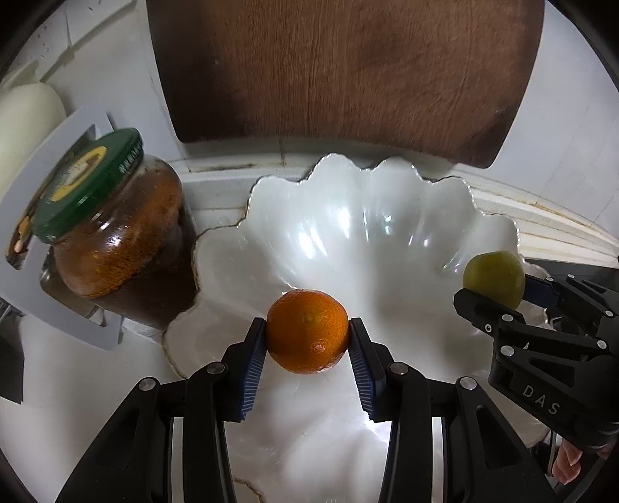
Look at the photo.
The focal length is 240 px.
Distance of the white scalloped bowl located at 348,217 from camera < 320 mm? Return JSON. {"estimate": true}
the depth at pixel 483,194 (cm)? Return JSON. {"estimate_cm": 21.0}
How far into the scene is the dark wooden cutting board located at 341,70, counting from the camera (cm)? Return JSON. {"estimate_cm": 11.0}
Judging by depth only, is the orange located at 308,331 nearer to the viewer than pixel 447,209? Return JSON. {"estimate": true}
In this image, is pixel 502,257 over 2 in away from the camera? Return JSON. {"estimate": true}
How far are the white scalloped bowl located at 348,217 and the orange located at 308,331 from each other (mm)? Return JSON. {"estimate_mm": 126}
